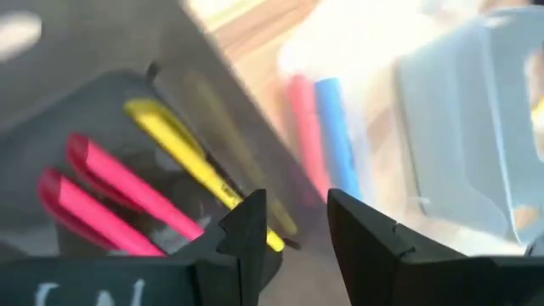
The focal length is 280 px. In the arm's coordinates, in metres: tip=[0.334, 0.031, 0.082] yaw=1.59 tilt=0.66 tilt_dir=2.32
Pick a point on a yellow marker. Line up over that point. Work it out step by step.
Yellow marker: pixel (154, 118)
Spot straight below the gripper: (222, 192)
Error right in the picture ≈ -0.048 m
Error up in the picture ≈ 0.041 m
Picture right, in the arm's axes = (cos(yaw), sin(yaw)) = (cos(1.59), sin(1.59)) = (-0.019, 1.000)
Picture up, in the arm's axes = (-sin(yaw), cos(yaw)) = (-1.000, -0.019)
Move = error right × picture right + error up × picture up = -0.048 × (-0.019, 1.000) + 0.041 × (-1.000, -0.019) = (-0.040, -0.049) m
New position = tip + move = (0.334, 0.031) + (-0.040, -0.049) = (0.294, -0.018) m
Distance to move = √((-0.040)² + (-0.049)²) = 0.063 m
Lined up before the move (within 0.02 m)? 0.063 ≥ 0.02, so no
